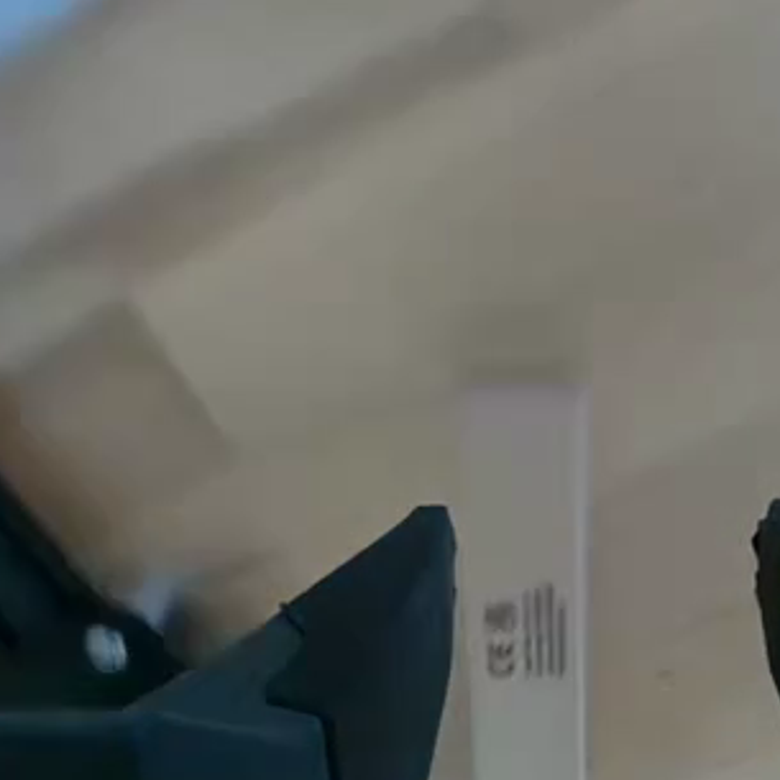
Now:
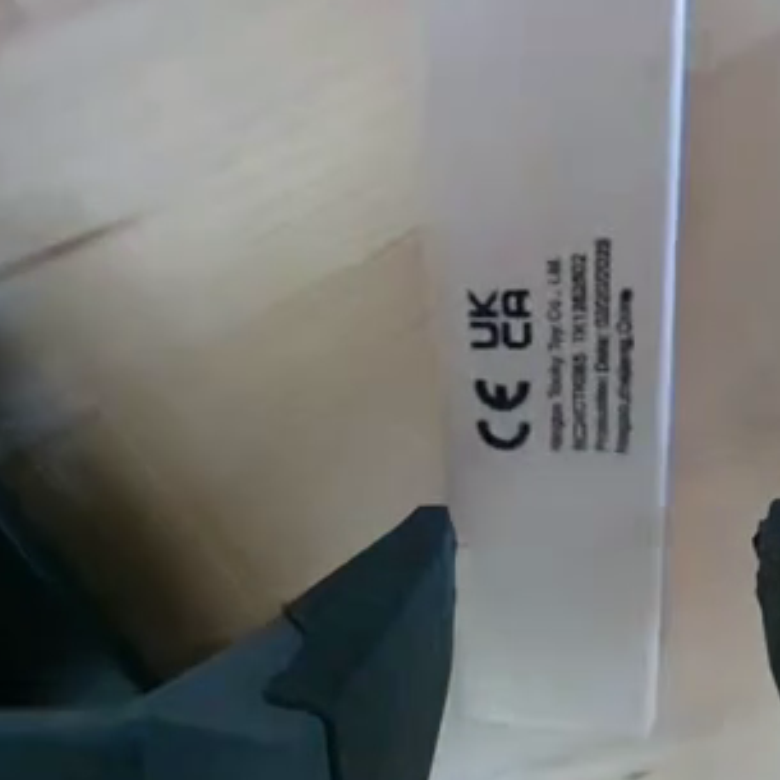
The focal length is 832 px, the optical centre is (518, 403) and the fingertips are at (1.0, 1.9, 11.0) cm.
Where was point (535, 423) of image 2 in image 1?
[516, 664]
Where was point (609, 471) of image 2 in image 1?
[555, 685]
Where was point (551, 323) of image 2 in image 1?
[524, 620]
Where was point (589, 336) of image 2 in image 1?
[543, 626]
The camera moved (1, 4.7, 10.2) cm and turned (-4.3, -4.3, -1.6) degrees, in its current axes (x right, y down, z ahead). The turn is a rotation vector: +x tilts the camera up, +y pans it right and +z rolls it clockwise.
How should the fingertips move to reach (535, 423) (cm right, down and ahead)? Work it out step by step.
Same point in image 1: (516, 664)
Lens distortion: small
With the camera's turn undone = (516, 664) rotated by (4.3, 4.3, 1.6) degrees = (572, 598)
Disparity in y = 598 - 423 = 175 px
Pixels from centre = 598 - 403 = 195 px
Depth = (focal length * move down - pixels from centre * move ahead) / disparity = (832 * 4.7 - 195 * 10.2) / 175 = (3910.4 - 1989) / 175 = 1921.4 / 175 = 11.0 cm
Right of the camera = (x - centre x) * depth / focal length = (535 - 518) * 11.0 / 832 = 0.2 cm
Down from the camera = (y - centre y) * depth / focal length = (423 - 403) * 11.0 / 832 = 0.3 cm
From the fingertips = (right, down, depth) - fingertips = (0.2, 0.3, 11.0) - (1.0, 1.9, 11.0) = (-0.8, -1.6, 0.0) cm
Would closing now pinch that exact spot? maybe
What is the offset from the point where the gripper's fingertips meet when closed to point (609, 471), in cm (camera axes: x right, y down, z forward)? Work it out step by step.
Same point in image 1: (555, 685)
Lens distortion: small
With the camera's turn undone = (555, 685) rotated by (4.3, 4.3, 1.6) degrees = (609, 620)
Disparity in y = 620 - 471 = 149 px
Pixels from centre = 620 - 403 = 217 px
Depth = (focal length * move down - pixels from centre * move ahead) / disparity = (832 * 4.7 - 217 * 10.2) / 149 = (3910.4 - 2213.4) / 149 = 1697 / 149 = 11.4 cm
Right of the camera = (x - centre x) * depth / focal length = (609 - 518) * 11.4 / 832 = 1.2 cm
Down from the camera = (y - centre y) * depth / focal length = (471 - 403) * 11.4 / 832 = 0.9 cm
From the fingertips = (right, down, depth) - fingertips = (1.2, 0.9, 11.4) - (1.0, 1.9, 11.0) = (0.2, -1.0, 0.4) cm
Would closing now pinch that exact spot? maybe
